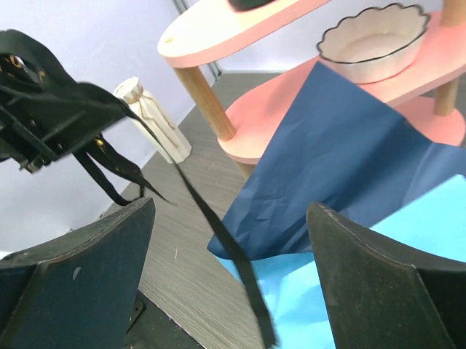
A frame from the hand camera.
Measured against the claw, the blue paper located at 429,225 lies right.
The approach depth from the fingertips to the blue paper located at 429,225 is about 52 millimeters.
